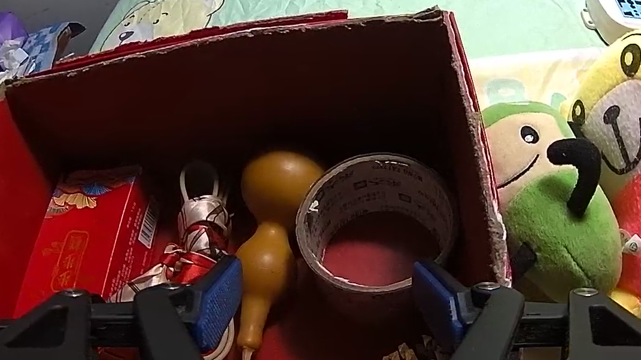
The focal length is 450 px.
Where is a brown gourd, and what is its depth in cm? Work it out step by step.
Position in the image: (276, 181)
Endpoints: (237, 339), (288, 151)
Apparent size = √((288 − 237)² + (339 − 151)²) = 195 px
Physical size ≈ 11.4 cm
Distance from the camera = focal length × physical size / apparent size = 450 × 11.4 / 195 = 26.3 cm
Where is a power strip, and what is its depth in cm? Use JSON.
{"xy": [622, 3], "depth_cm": 34.0}
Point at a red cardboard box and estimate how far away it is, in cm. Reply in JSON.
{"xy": [93, 243], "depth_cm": 26.1}
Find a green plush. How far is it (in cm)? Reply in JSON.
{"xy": [559, 219], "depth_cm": 19.3}
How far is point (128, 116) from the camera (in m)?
0.270
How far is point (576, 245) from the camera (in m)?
0.185
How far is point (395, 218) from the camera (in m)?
0.290
